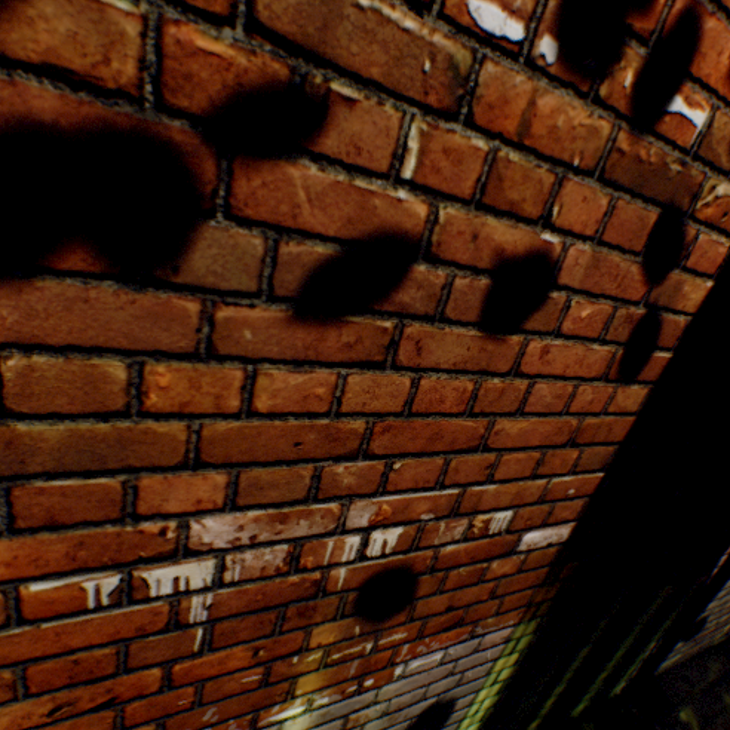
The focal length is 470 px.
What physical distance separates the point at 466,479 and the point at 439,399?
10.8 inches

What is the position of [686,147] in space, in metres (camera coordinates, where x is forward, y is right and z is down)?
(0.92, 0.62, -0.42)

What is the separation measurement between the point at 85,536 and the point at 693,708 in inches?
167

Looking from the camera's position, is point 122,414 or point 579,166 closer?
point 122,414

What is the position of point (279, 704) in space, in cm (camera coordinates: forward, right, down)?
(121, -23, 91)

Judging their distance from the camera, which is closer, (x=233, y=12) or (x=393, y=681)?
(x=233, y=12)

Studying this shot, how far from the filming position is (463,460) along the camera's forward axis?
3.50 ft

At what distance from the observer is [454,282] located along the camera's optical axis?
2.74ft

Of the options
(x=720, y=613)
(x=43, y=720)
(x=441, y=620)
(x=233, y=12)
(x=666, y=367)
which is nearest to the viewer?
(x=233, y=12)

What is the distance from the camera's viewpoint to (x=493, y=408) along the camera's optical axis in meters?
1.03

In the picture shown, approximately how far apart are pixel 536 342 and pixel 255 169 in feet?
2.12

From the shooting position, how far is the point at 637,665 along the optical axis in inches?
106

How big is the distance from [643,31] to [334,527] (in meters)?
1.03

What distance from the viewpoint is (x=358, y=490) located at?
967mm

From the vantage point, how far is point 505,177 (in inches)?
30.9

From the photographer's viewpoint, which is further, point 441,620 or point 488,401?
point 441,620

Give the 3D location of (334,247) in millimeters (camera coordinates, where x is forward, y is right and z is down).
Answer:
(719, -42, -170)

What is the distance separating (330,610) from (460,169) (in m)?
0.99

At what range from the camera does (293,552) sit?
0.97 metres

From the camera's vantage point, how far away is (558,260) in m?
0.91

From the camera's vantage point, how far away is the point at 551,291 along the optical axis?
0.94 metres

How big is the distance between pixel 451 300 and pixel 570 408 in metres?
0.52

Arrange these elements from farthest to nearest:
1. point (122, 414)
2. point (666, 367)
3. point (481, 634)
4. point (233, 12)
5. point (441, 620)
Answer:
point (481, 634) → point (441, 620) → point (666, 367) → point (122, 414) → point (233, 12)
